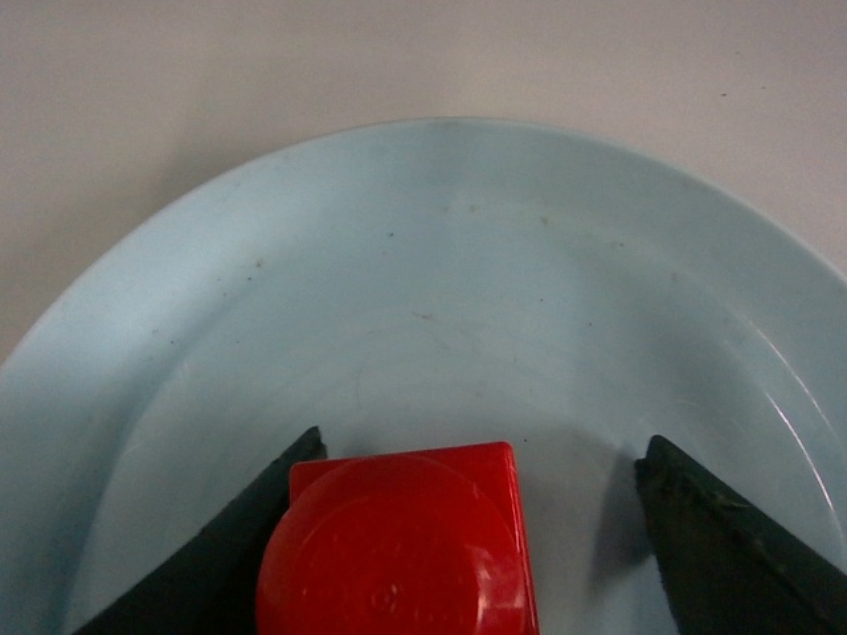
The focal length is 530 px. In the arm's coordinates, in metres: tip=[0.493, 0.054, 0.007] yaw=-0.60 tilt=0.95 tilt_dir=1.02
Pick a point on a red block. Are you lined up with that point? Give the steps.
Red block: at (397, 549)
Going straight down, the gripper lands at: (481, 451)
Offset right in the image: about -0.011 m
Offset up in the image: about -0.020 m
Image right, in the arm's axes = (cos(yaw), sin(yaw)) = (cos(-0.60), sin(-0.60)) = (0.825, -0.565)
Image up, in the arm's axes = (-sin(yaw), cos(yaw)) = (0.565, 0.825)
Move = offset right * image right + offset up * image up = -0.011 * (0.825, -0.565) + (-0.020) * (0.565, 0.825) = (-0.020, -0.010) m
Target = tip + move = (0.493, 0.054) + (-0.020, -0.010) = (0.473, 0.044) m
Distance to move = sqrt((-0.020)^2 + (-0.010)^2) = 0.022 m
Lined up (within 0.02 m)? 0.022 >= 0.02, so no
